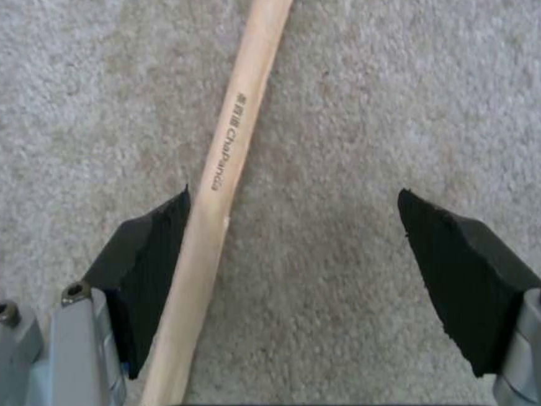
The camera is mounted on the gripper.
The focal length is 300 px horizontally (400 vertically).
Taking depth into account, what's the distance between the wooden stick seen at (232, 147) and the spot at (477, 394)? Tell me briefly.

Somewhere around 13.1 centimetres.

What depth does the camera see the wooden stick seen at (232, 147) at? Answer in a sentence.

It's about 13.3 centimetres away.

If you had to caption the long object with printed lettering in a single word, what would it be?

Stick

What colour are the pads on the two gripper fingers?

The pads on the gripper fingers are black.

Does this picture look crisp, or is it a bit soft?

It looks a bit soft, with slightly blurry fine detail.

